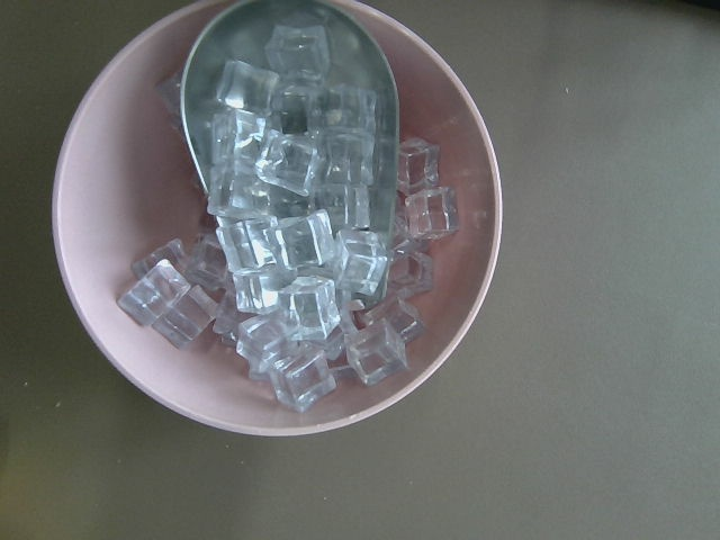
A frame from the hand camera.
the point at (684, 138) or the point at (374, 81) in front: the point at (374, 81)
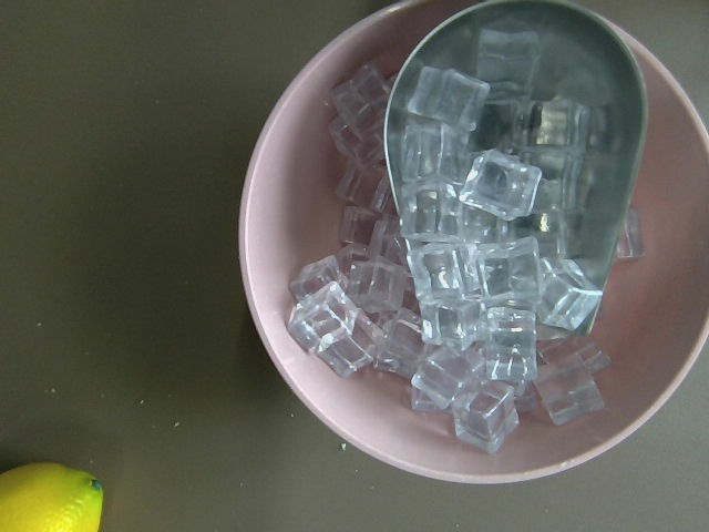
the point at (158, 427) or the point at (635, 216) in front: the point at (635, 216)
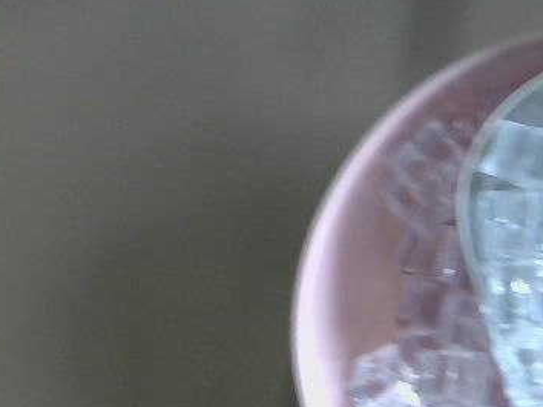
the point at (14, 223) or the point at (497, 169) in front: the point at (497, 169)
